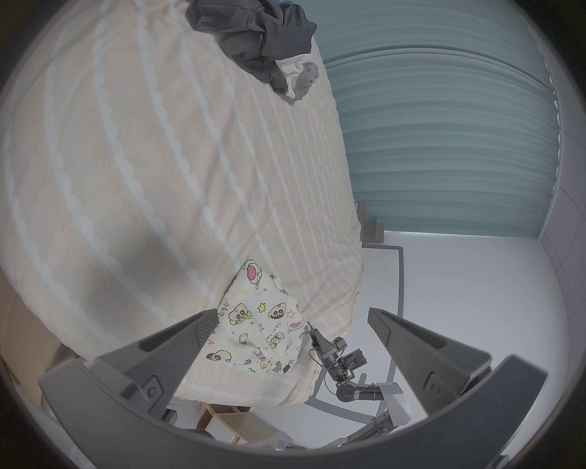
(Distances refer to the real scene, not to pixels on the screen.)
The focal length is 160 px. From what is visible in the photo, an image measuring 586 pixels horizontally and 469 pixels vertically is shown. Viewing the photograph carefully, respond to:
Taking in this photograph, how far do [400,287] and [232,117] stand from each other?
1484 mm

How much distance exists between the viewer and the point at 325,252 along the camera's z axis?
711 millimetres

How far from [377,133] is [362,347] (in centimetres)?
167.7

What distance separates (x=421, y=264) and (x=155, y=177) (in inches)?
69.52

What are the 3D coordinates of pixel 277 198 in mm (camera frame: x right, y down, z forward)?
(-39, -93, 394)

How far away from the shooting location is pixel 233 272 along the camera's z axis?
0.284m

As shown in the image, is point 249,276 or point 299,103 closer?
point 249,276

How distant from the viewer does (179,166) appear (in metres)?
0.189

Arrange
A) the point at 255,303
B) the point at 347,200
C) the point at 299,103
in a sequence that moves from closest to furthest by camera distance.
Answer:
the point at 255,303
the point at 299,103
the point at 347,200

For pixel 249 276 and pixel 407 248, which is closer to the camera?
pixel 249 276

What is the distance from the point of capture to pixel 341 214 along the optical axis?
942 millimetres

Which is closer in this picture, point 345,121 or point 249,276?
point 249,276

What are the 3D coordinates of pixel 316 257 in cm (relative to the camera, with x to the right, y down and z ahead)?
(9.4, 8.9, 62.2)

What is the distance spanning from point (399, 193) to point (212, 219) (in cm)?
172.6

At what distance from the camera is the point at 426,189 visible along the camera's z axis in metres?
1.202

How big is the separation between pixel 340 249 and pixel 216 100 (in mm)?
871

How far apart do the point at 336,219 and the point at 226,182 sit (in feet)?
2.269

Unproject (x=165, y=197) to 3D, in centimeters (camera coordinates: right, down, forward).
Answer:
(-17.4, -5.1, 17.9)

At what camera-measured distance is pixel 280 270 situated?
1.375ft

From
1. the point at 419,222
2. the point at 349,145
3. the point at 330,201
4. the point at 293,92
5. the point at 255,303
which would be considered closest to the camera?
the point at 255,303

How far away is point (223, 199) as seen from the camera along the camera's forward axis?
0.862ft

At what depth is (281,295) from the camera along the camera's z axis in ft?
1.173

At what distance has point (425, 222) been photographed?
56.43 inches
